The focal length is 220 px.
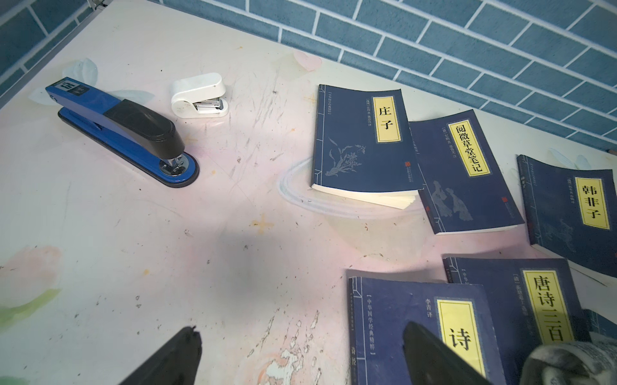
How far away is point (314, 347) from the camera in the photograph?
0.197 m

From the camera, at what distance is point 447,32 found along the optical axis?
371 millimetres

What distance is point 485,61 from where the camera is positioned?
40.1 centimetres

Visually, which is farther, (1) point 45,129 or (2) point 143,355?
(1) point 45,129

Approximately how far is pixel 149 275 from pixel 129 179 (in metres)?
0.100

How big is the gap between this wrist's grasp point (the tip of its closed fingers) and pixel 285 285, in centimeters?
12.2

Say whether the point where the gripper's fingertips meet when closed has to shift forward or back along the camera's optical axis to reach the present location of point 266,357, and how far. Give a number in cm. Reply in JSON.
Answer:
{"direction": "forward", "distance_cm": 9.0}

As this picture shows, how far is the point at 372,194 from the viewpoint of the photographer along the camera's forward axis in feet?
0.867

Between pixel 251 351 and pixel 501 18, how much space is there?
565mm

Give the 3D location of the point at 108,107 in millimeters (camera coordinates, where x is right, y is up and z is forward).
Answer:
(-176, 85, 197)

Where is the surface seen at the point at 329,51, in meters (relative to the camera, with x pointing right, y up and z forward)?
(0.054, 0.281, 0.418)

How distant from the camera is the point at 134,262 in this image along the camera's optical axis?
19.4 cm

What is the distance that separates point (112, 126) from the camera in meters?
0.200

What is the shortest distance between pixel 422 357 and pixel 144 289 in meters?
0.210

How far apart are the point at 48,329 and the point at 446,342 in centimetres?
33.3

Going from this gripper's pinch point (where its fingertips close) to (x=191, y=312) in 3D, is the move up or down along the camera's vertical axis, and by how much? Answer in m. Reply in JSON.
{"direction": "down", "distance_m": 0.036}

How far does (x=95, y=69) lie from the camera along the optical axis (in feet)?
0.892

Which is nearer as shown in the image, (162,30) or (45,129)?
(45,129)

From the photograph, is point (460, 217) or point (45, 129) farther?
point (460, 217)

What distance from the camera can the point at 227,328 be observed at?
188 mm

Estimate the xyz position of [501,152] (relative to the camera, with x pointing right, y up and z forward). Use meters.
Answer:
(0.369, 0.093, 0.397)

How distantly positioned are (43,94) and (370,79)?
1.484ft

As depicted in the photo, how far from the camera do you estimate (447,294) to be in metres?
0.222

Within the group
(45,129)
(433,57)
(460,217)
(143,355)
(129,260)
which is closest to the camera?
(143,355)

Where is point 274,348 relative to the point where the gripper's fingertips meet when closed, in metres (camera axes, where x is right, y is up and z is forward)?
(-0.024, -0.067, 0.094)

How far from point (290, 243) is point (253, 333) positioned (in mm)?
85

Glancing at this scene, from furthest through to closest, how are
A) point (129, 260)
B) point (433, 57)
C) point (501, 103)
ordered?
1. point (501, 103)
2. point (433, 57)
3. point (129, 260)
